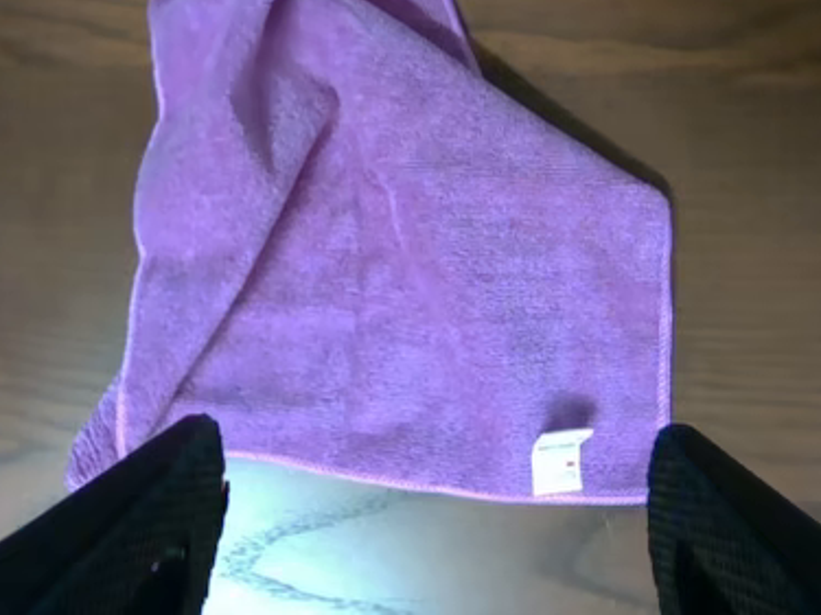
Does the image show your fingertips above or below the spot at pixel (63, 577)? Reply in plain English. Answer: In the image, the fingertips are above the spot at pixel (63, 577).
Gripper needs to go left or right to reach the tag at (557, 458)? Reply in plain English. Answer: From the hand's current position, the tag at (557, 458) is to the right.
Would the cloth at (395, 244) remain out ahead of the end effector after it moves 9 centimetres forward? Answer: yes
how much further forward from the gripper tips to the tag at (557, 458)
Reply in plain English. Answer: Along the gripper's pointing direction, the tag at (557, 458) lies ahead of the fingertips by 0.157 metres.
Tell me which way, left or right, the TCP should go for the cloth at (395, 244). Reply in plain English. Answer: To line up with the cloth at (395, 244), the gripper must shift left.
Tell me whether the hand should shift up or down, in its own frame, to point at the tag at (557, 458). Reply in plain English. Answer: For pointing at the tag at (557, 458), the required vertical shift in the gripper's own frame is down.
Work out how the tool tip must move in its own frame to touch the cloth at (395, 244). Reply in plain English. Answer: The fingertips will meet the cloth at (395, 244) after a gripper-frame move of 0.018 metres to the left, 0.069 metres down and 0.207 metres forward.
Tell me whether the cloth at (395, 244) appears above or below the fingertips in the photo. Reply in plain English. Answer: In the photo, the cloth at (395, 244) is above the fingertips.
